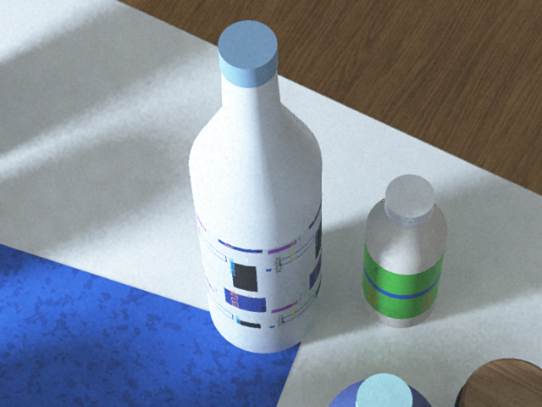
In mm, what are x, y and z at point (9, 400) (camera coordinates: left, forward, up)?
(172, 986, -130)

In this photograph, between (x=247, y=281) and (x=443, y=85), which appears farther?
(x=443, y=85)

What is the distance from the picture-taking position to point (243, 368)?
0.993 meters

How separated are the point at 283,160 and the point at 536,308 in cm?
27.5

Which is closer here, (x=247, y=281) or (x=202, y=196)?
(x=202, y=196)

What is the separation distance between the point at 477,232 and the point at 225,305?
0.198 metres

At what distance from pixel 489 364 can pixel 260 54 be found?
0.830 feet

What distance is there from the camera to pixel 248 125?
0.792 m

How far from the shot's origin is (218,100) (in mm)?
1098

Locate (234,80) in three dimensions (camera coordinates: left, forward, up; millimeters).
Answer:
(19, 758, 63)

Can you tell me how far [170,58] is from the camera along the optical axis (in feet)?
3.667

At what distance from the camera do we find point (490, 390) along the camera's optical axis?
0.874 m

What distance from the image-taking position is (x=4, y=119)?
1.095 meters

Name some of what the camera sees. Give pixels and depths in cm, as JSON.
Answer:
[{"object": "bottle", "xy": [403, 253], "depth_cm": 91.8}]

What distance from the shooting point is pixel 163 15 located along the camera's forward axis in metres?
2.102

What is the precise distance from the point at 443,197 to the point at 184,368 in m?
0.220

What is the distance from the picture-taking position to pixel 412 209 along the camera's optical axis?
895 millimetres
